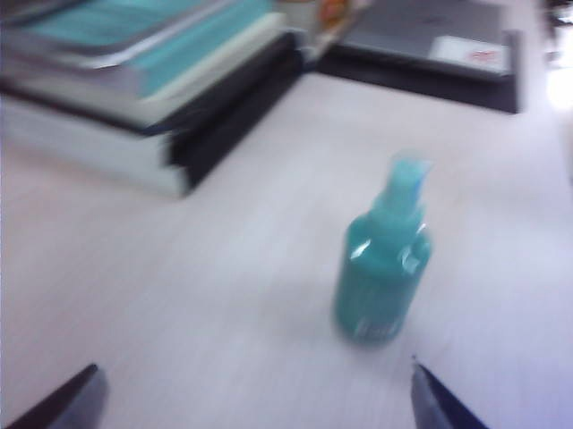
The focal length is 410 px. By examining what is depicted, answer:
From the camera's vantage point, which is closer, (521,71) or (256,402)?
(256,402)

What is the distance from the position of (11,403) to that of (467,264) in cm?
30.0

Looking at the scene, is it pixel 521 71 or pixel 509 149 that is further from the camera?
pixel 521 71

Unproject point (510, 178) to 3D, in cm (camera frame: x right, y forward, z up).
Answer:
(20.6, 38.9, 3.6)

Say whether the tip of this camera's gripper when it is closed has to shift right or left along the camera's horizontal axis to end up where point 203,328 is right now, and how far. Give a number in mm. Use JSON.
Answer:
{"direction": "left", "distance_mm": 47}

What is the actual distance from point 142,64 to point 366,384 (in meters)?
0.279

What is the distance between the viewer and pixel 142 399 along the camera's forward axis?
21.9cm

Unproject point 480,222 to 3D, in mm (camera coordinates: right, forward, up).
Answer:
(155, 340, -6)

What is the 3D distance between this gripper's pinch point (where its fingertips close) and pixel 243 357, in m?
0.154

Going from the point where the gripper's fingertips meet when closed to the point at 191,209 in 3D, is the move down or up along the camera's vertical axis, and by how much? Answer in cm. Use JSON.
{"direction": "up", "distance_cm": 4.3}

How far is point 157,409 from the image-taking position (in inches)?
8.50

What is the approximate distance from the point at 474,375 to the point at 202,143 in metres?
0.273

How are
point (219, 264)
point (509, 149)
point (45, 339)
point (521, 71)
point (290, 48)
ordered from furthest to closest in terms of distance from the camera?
point (521, 71) > point (290, 48) > point (509, 149) > point (219, 264) > point (45, 339)

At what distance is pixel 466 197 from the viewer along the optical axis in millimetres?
364

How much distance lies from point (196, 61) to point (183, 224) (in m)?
0.162

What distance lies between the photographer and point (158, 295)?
0.882ft

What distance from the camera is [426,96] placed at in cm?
50.6

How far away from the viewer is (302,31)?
0.514 metres

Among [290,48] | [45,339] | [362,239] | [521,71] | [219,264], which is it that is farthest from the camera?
[521,71]

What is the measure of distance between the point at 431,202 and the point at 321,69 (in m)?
0.273

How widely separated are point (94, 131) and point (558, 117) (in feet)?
1.645

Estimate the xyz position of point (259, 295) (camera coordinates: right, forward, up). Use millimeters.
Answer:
(-24, 274, -54)

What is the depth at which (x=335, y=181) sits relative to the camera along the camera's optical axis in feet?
1.217

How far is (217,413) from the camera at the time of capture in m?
0.216

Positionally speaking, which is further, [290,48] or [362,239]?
[290,48]

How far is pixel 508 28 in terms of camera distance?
2.379ft

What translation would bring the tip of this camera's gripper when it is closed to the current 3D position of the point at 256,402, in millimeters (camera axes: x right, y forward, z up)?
(-11, 127, -64)
